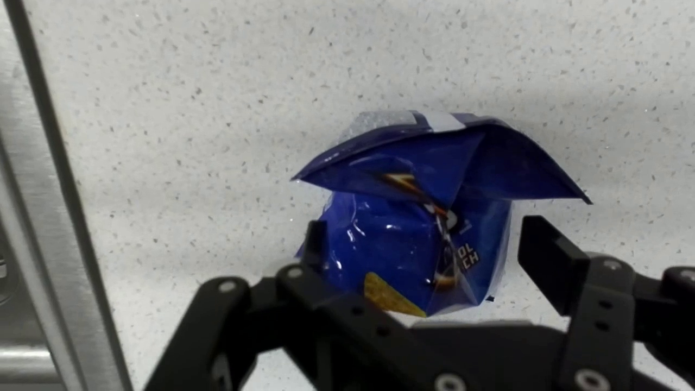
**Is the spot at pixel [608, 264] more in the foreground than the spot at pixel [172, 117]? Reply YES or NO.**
YES

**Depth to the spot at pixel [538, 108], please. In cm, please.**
21.1 cm

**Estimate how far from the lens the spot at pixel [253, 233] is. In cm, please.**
23.8 cm

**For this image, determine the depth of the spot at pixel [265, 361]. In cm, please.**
28.2 cm

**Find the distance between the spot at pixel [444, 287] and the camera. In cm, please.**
17.6 cm

